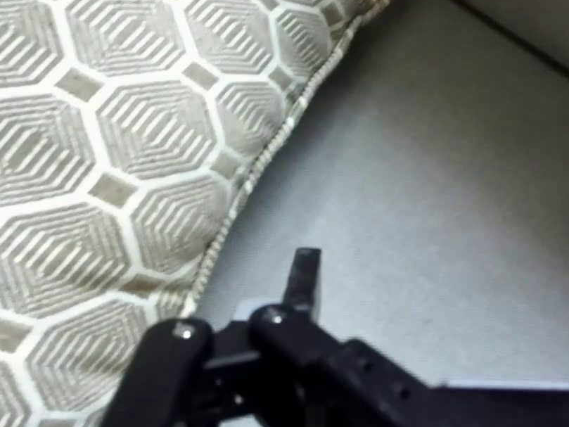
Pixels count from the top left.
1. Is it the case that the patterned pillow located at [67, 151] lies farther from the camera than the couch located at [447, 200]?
no
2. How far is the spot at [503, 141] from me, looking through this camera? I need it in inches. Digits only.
12.8
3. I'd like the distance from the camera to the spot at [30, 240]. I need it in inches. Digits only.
8.4
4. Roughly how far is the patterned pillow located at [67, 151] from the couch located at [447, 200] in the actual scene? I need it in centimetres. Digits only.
21.2
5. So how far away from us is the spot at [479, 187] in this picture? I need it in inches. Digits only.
12.5
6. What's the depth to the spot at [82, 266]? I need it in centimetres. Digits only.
21.9
